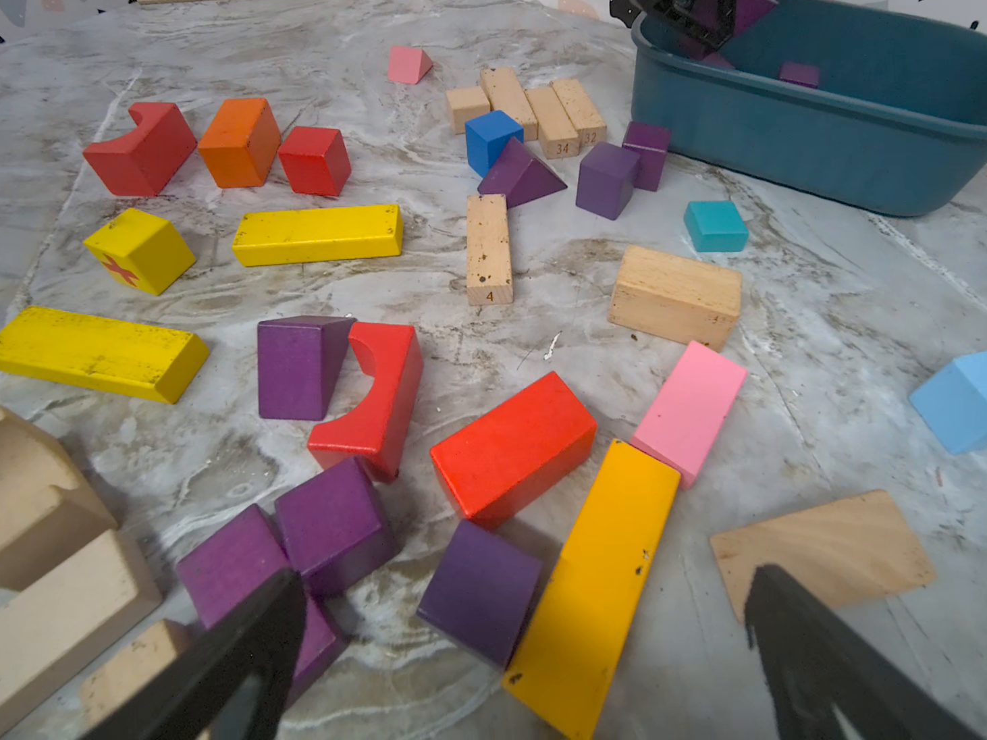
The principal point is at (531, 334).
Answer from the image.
Report the vector from the camera to the long yellow bar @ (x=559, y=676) as three numbers in mm, with axes x right, y down, z forward.
(9, 99, 139)
